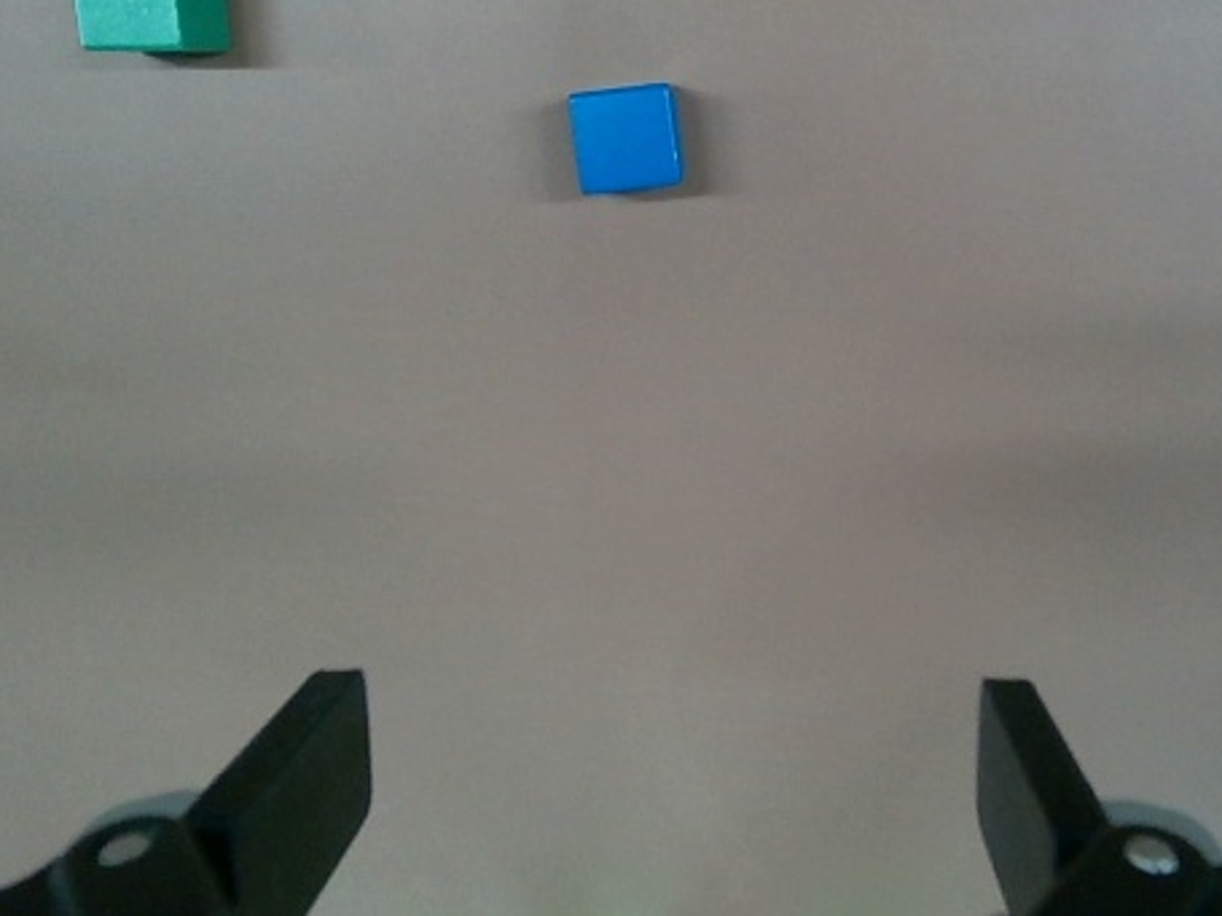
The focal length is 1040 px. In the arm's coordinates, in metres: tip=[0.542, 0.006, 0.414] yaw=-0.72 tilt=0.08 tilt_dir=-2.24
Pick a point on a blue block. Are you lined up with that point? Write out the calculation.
Blue block: at (624, 124)
Where the gripper would land: (722, 285)
Gap right in the image ≈ -0.045 m
Gap up in the image ≈ 0.088 m
Image right, in the arm's axes = (cos(yaw), sin(yaw)) = (cos(-0.72), sin(-0.72)) = (0.752, -0.659)
Image up, in the arm's axes = (-sin(yaw), cos(yaw)) = (0.659, 0.752)
Move = gap right * image right + gap up * image up = -0.045 * (0.752, -0.659) + 0.088 * (0.659, 0.752) = (0.024, 0.096) m
Goal = tip + move = (0.542, 0.006) + (0.024, 0.096) = (0.566, 0.102) m
Length of the move = sqrt(0.024^2 + 0.096^2) = 0.099 m
Lined up (within 0.02 m)? 0.099 >= 0.02, so no
